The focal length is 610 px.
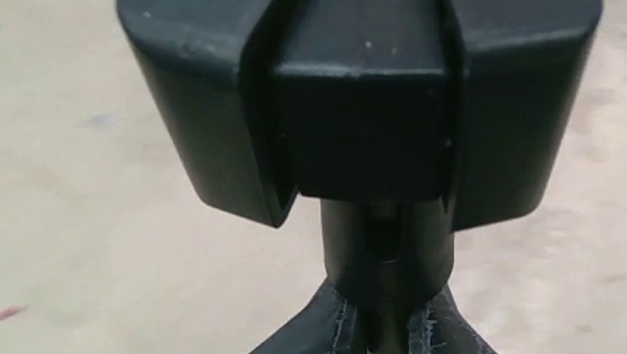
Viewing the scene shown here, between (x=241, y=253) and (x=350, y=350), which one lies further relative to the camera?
(x=241, y=253)

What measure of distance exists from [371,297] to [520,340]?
23.4 cm

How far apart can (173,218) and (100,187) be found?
0.054 m

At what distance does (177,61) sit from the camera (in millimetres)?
57

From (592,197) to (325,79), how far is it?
0.339 m

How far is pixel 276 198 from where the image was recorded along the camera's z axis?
0.227 feet

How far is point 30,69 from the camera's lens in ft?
1.524

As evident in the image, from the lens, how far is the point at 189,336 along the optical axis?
33.0 centimetres

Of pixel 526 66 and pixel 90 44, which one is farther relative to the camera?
pixel 90 44

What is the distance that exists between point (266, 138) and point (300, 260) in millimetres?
290

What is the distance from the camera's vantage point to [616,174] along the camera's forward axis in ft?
1.174

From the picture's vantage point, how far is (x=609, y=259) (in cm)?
32.4

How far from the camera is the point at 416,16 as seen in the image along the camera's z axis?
0.060 m

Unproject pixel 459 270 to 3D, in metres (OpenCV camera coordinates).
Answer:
(0.082, 0.053, 0.332)

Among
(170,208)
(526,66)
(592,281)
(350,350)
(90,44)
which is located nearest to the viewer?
(526,66)

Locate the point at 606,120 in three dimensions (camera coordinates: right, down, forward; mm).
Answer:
(199, -39, 385)

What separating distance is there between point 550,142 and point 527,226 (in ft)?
0.997

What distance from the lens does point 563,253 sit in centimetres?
33.1

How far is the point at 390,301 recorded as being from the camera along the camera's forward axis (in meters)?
0.102

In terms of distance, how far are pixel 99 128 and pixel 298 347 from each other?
0.363m

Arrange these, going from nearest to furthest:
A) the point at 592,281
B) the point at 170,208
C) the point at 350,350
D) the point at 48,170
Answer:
the point at 350,350 < the point at 592,281 < the point at 170,208 < the point at 48,170

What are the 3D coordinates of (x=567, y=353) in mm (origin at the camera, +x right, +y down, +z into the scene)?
(132, 92, 297)

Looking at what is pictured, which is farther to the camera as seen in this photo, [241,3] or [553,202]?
[553,202]
